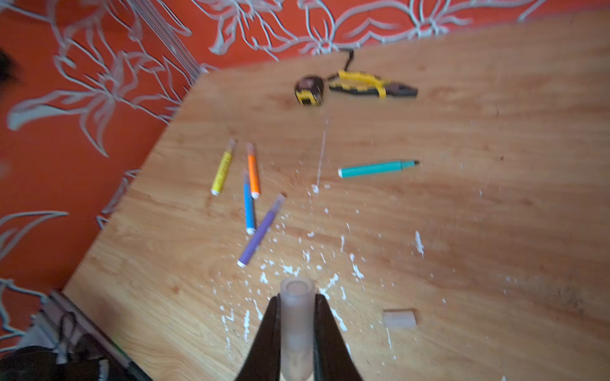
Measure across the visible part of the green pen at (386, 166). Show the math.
Real size ≈ 12.6 cm
Edge pixels: (338, 173), (418, 163)
Size in pixels = √((418 − 338)² + (173 − 163)²) = 81 px
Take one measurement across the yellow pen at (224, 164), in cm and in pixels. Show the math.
Real size ≈ 14.2 cm
Edge pixels: (214, 195), (233, 139)
Size in pixels = √((233 − 214)² + (195 − 139)²) = 59 px
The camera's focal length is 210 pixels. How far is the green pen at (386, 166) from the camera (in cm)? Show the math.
Distance = focal length × real size ÷ size in pixels = 210 × 12.6 ÷ 81 = 32.7 cm
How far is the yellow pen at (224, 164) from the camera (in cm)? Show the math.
Distance = focal length × real size ÷ size in pixels = 210 × 14.2 ÷ 59 = 50.5 cm
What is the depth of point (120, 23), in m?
0.601
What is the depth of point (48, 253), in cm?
52.1
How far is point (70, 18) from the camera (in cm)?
51.5
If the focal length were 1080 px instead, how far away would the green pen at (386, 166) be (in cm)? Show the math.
Distance = focal length × real size ÷ size in pixels = 1080 × 12.6 ÷ 81 = 168.0 cm
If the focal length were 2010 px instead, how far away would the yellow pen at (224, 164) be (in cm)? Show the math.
Distance = focal length × real size ÷ size in pixels = 2010 × 14.2 ÷ 59 = 483.8 cm
